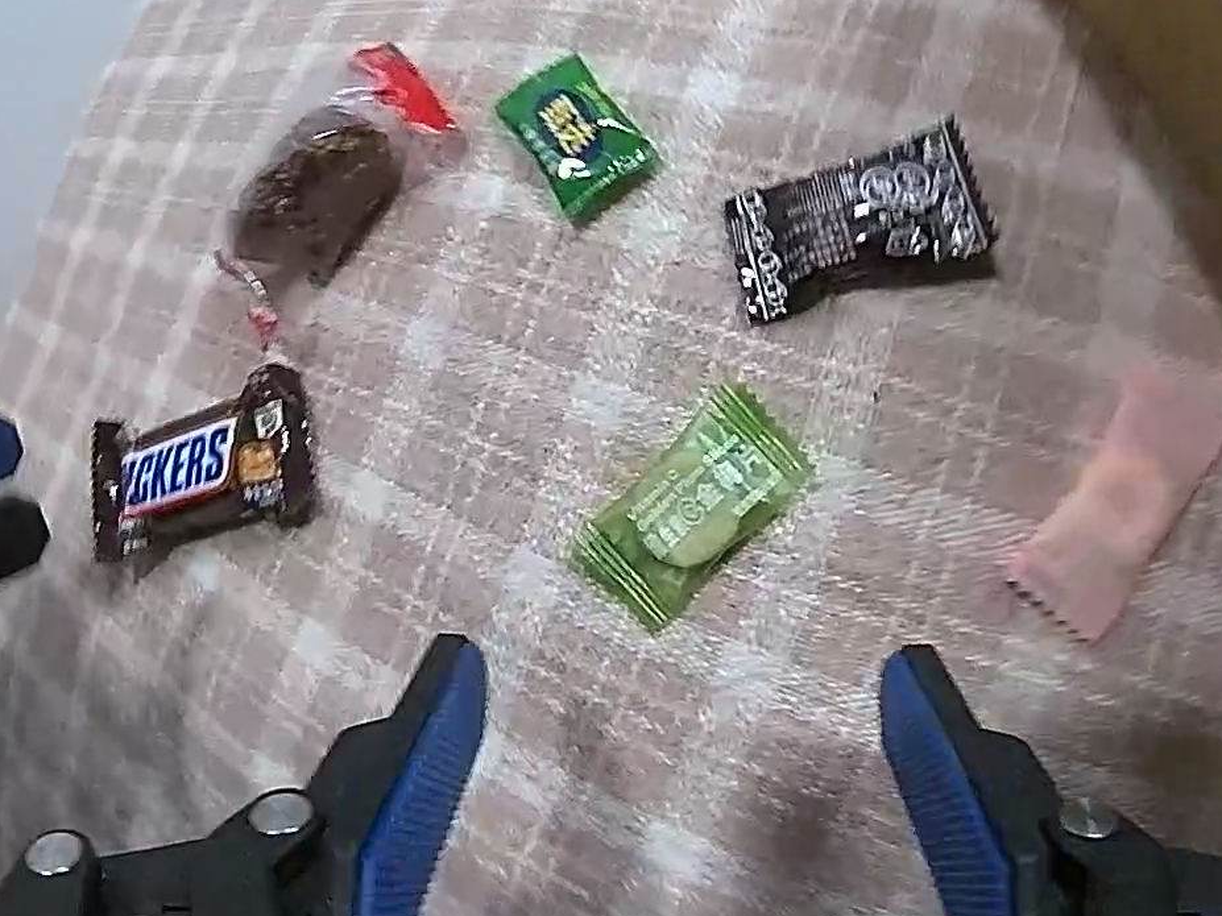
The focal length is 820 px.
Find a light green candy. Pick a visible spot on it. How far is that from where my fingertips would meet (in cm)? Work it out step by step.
Where the fingertips would meet: pixel (681, 673), depth ≈ 12.9 cm
Light green candy: pixel (694, 510), depth ≈ 14.9 cm
Forward = object depth − fingertip depth = 14.9 − 12.9 = 2.0 cm
Right of the fingertips ≈ 0.3 cm
Down from the fingertips ≈ -2.5 cm
Total distance = √(forward² + right² + down²) = √(2.0² + 0.3² + (-2.5)²) = 3.2 cm
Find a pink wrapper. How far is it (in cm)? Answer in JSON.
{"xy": [1126, 501], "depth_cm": 12.5}
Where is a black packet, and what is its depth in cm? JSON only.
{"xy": [862, 220], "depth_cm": 14.3}
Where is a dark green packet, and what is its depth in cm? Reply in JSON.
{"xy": [579, 139], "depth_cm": 17.1}
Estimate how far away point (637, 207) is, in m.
0.169
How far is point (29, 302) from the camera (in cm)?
25.5
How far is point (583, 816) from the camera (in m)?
0.148
